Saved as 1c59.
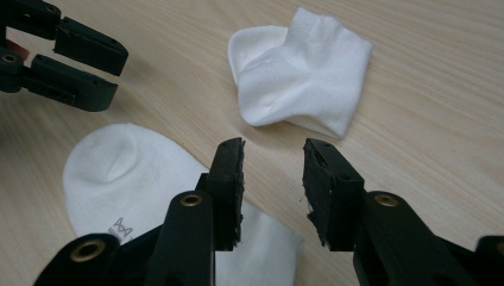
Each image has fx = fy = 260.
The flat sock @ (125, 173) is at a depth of 169 mm.
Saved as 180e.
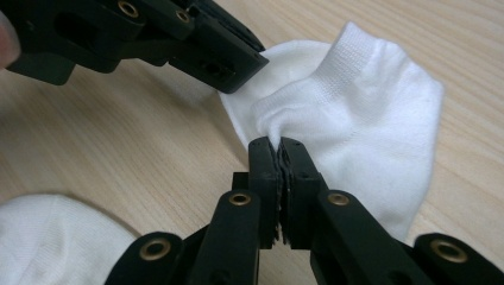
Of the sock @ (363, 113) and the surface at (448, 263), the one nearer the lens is the surface at (448, 263).
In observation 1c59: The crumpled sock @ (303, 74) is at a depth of 177 mm.
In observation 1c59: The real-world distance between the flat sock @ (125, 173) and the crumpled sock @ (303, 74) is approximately 136 mm.
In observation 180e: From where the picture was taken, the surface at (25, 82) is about 143 mm away.
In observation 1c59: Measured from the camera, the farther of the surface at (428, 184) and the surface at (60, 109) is the surface at (60, 109).
